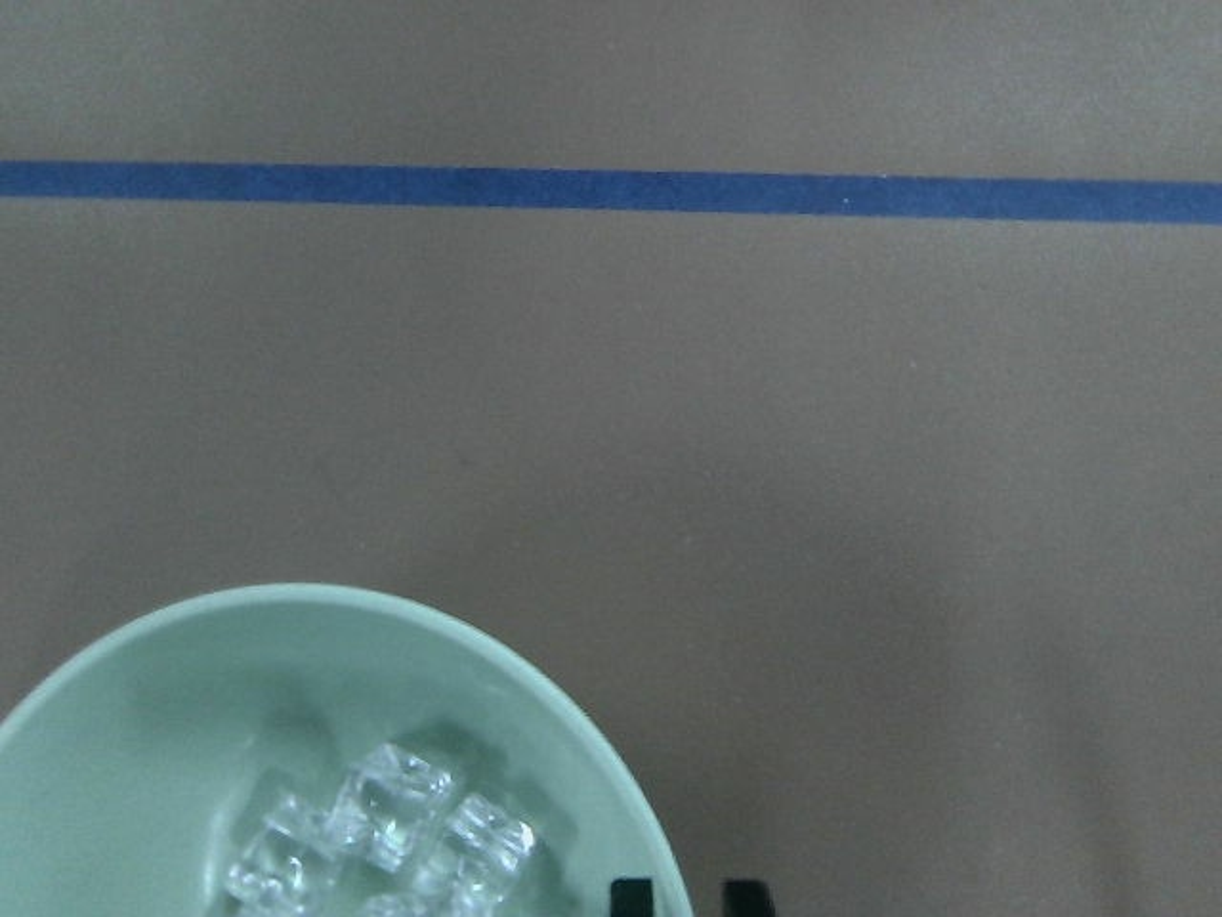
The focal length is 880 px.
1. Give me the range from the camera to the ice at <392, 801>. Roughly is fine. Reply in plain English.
Somewhere near 187 mm.
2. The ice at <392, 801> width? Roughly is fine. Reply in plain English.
Maybe 21 mm.
